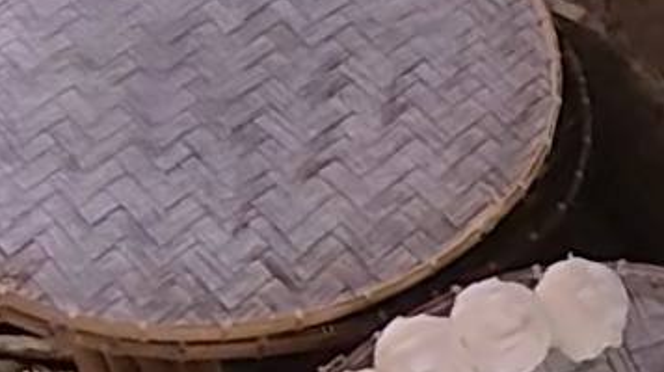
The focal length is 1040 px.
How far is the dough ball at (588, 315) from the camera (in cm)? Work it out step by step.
Edge pixels: (568, 257), (601, 353)
True size ≈ 9.0 cm
Apparent size = √((601 - 568)² + (353 - 257)²) = 102 px
Depth = focal length · true size / apparent size = 1040 · 9.0 / 102 = 91.8 cm
